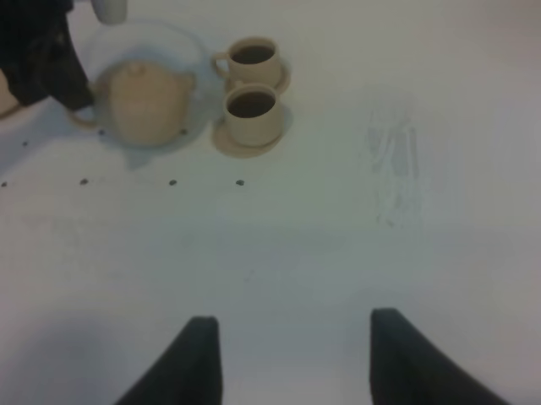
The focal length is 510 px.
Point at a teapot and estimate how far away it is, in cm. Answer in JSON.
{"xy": [141, 99], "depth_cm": 46.0}
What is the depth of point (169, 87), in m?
0.47
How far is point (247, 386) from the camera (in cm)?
34.3
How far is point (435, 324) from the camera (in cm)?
35.6
